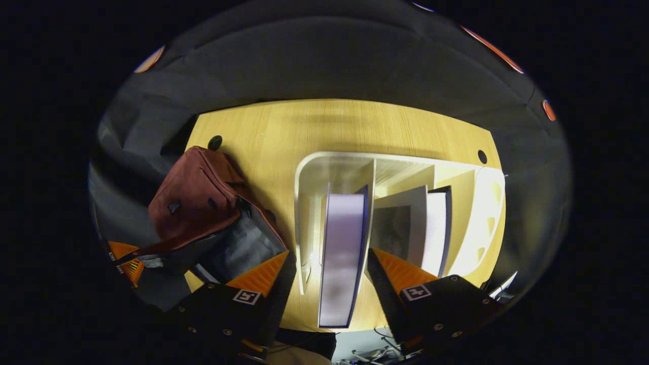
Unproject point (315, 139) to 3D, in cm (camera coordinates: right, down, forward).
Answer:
(-2.5, -13.1, 38.0)

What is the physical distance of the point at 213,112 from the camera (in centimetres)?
40.9

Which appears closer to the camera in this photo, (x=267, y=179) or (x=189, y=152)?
(x=189, y=152)

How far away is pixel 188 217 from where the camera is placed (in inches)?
9.41

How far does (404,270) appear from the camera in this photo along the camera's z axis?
99mm

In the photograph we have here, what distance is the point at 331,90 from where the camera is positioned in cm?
33.8

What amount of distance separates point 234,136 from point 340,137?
301 millimetres

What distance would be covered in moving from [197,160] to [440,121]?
648mm

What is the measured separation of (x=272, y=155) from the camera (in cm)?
38.1

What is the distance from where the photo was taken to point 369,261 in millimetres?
137

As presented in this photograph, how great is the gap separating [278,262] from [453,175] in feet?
0.934

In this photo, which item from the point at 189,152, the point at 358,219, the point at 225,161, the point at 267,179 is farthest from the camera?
the point at 267,179

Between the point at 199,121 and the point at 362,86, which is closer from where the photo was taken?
the point at 362,86

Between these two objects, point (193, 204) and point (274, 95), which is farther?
point (274, 95)

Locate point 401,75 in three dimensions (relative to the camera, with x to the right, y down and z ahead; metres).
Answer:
(0.146, -0.245, 0.217)

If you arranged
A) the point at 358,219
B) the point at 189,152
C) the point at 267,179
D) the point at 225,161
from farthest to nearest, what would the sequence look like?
the point at 267,179 → the point at 225,161 → the point at 189,152 → the point at 358,219

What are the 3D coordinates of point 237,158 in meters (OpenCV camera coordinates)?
(-0.236, -0.087, 0.382)

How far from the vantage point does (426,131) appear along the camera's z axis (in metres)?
0.374

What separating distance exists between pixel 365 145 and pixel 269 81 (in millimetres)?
287

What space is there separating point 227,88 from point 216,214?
33.0 cm

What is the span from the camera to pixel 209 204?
25.5cm

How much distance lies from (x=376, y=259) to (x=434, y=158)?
14.56 inches

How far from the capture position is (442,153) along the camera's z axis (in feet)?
1.184
